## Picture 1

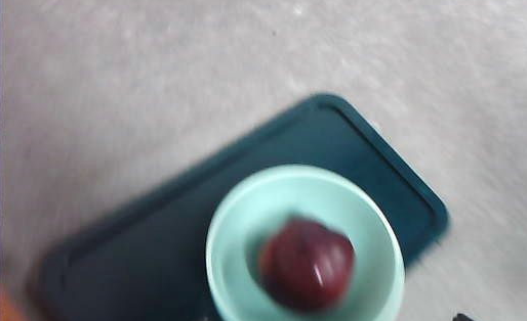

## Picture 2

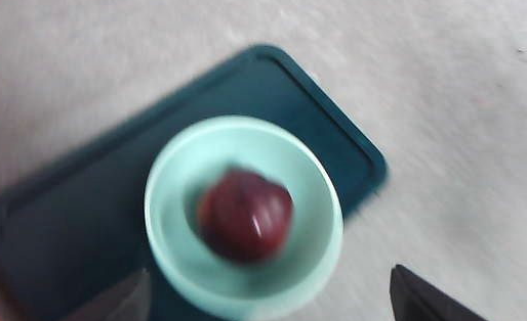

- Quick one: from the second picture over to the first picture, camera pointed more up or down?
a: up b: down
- a
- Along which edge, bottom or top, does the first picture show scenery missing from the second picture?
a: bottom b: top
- b
